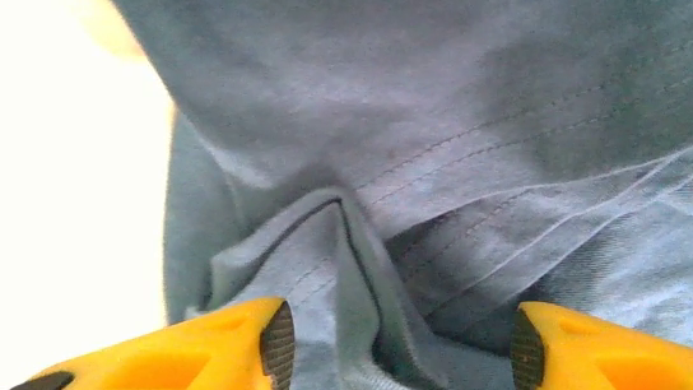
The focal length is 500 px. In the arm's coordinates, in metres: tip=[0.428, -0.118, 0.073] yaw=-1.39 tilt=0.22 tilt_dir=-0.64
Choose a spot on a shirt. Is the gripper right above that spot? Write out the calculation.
Shirt: at (446, 23)
Spot straight below the gripper: (398, 304)
Gap right in the image ≈ 0.015 m
Gap up in the image ≈ 0.052 m
Image right, in the arm's axes = (cos(yaw), sin(yaw)) = (cos(-1.39), sin(-1.39)) = (0.180, -0.984)
Image up, in the arm's axes = (-sin(yaw), cos(yaw)) = (0.984, 0.180)
Move = gap right · image right + gap up · image up = 0.015 · (0.180, -0.984) + 0.052 · (0.984, 0.180) = (0.054, -0.005) m
Goal = tip + move = (0.428, -0.118) + (0.054, -0.005) = (0.482, -0.123) m
Distance to move = √(0.054² + (-0.005)²) = 0.054 m
Lined up (within 0.02 m)? 0.054 ≥ 0.02, so no
